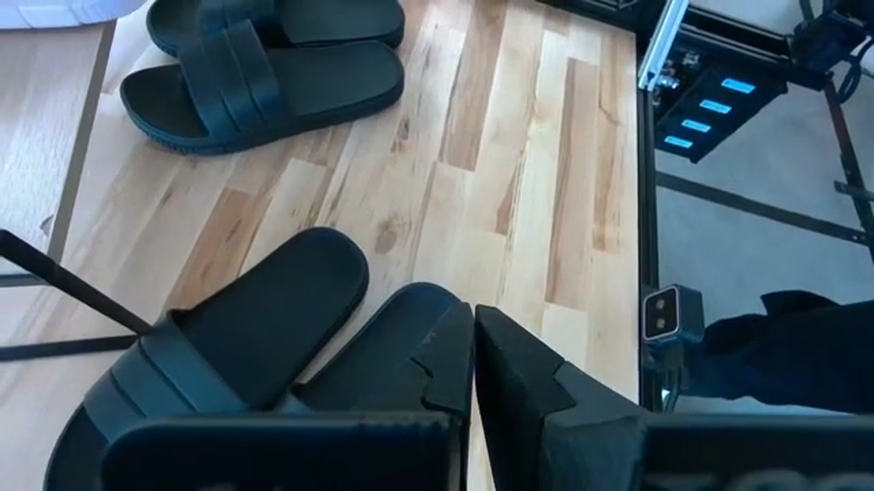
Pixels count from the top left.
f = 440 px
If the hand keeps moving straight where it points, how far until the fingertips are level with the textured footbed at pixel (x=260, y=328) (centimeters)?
Approximately 18.1 centimeters

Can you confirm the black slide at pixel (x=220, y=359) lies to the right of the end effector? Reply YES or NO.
NO

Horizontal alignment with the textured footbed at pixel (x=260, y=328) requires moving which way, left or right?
Left

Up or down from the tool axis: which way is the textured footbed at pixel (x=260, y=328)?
Down

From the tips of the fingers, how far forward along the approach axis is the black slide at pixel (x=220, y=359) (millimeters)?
Approximately 152 millimeters

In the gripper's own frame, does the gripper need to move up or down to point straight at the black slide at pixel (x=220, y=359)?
Down

